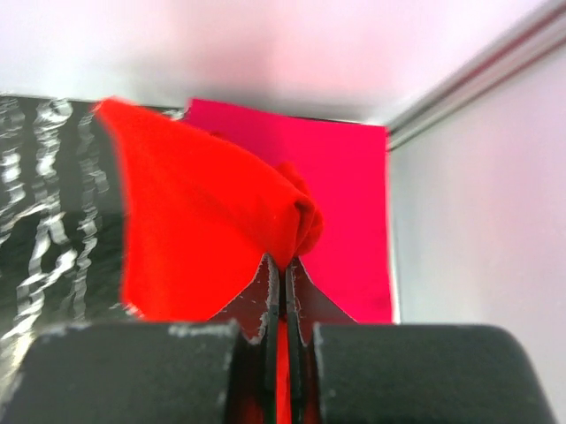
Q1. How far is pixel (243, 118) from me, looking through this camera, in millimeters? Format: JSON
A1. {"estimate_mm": 368}

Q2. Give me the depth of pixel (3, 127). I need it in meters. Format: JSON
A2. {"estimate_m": 0.372}

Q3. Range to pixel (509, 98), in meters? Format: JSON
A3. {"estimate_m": 0.311}

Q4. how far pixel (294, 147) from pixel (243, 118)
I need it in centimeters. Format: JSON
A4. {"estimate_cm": 6.1}

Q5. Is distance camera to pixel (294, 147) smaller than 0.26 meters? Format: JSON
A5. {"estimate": false}

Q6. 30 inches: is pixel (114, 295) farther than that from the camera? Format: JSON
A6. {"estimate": false}

